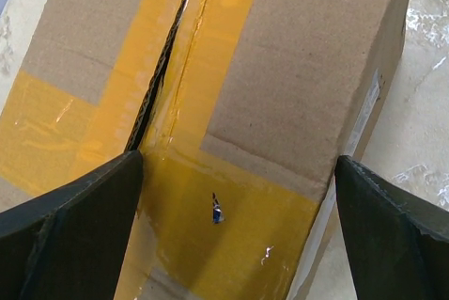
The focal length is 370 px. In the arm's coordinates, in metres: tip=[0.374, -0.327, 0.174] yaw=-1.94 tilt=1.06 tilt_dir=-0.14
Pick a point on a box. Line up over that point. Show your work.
Box: pixel (219, 35)
Going straight down, the gripper lands at: (237, 162)
Gap right in the image ≈ 0.001 m
Gap up in the image ≈ 0.047 m
Image right, in the arm's axes = (cos(yaw), sin(yaw)) = (cos(-1.94), sin(-1.94)) = (-0.361, -0.933)
Image up, in the arm's axes = (-sin(yaw), cos(yaw)) = (0.933, -0.361)
Move = gap right × image right + gap up × image up = 0.001 × (-0.361, -0.933) + 0.047 × (0.933, -0.361) = (0.043, -0.018) m
Goal = tip + move = (0.374, -0.327) + (0.043, -0.018) = (0.417, -0.345) m
Length of the move = √(0.043² + (-0.018)²) = 0.047 m
Lined up to begin with (within 0.02 m)? 0.047 ≥ 0.02, so no
